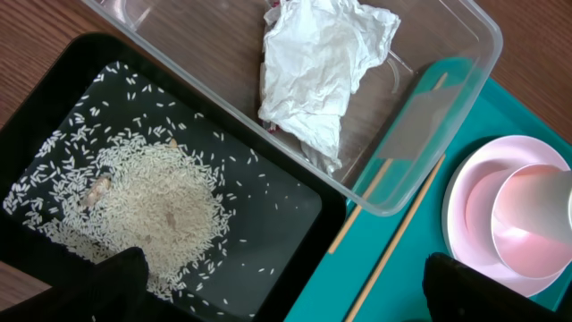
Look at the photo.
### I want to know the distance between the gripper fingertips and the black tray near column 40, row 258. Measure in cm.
The black tray near column 40, row 258 is 25.6cm away.

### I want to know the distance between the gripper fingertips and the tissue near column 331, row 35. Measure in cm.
The tissue near column 331, row 35 is 22.2cm away.

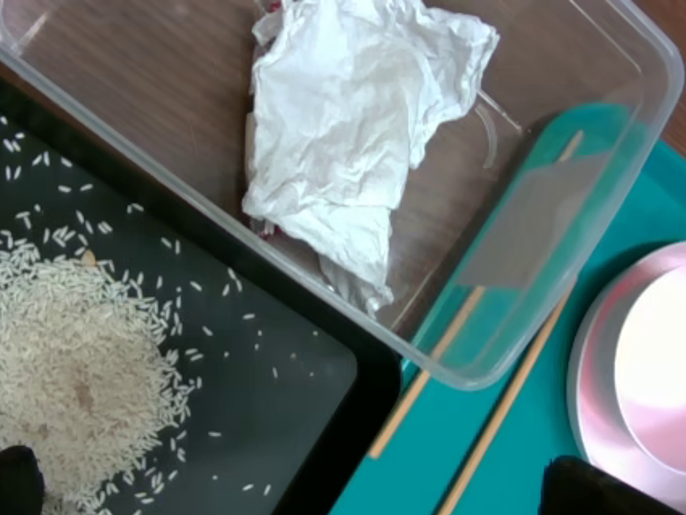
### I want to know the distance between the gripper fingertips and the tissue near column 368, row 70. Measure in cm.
The tissue near column 368, row 70 is 21.8cm away.

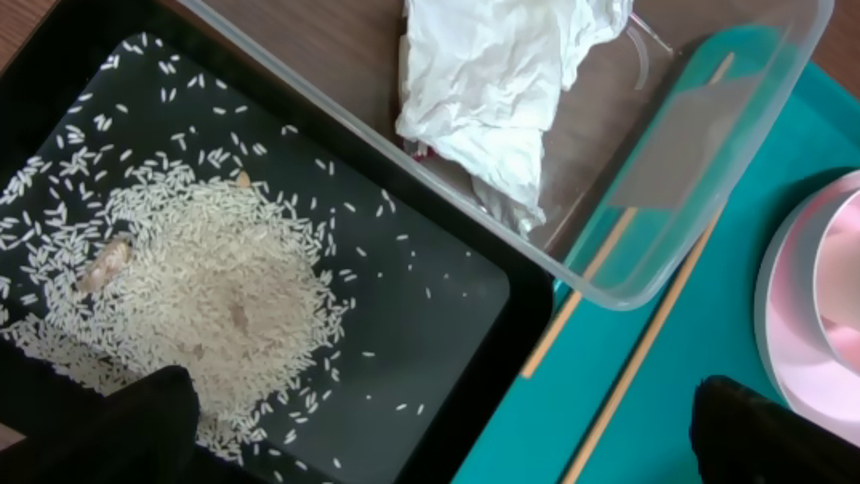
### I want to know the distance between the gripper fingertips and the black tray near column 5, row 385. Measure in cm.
The black tray near column 5, row 385 is 25.6cm away.

